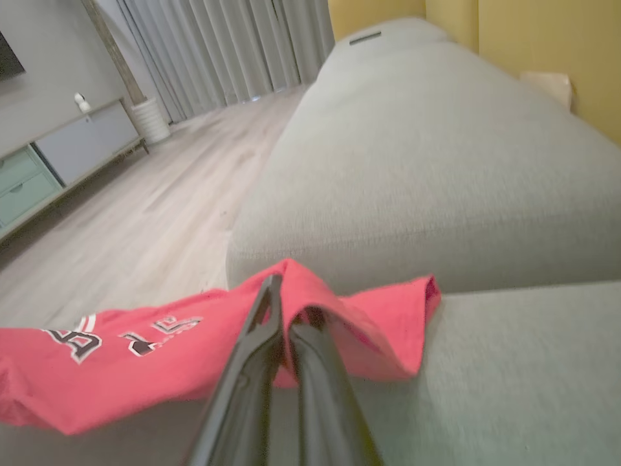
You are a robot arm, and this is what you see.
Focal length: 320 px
From where this photo was taken, how far away is point (34, 92)?
(A) 0.63m (B) 0.95m (C) 1.44m (D) 2.18m
(D)
How far does point (78, 81) sit from point (497, 52)?
(A) 1.59m (B) 3.03m
(B)
Tell me which of point (44, 86) and point (173, 57) sits nearer to the lens.
(A) point (173, 57) (B) point (44, 86)
(B)
Estimate how far point (34, 92) lies from point (594, 364) in the physical scene.
(A) 3.15m (B) 1.53m (C) 0.75m (D) 0.36m
(A)
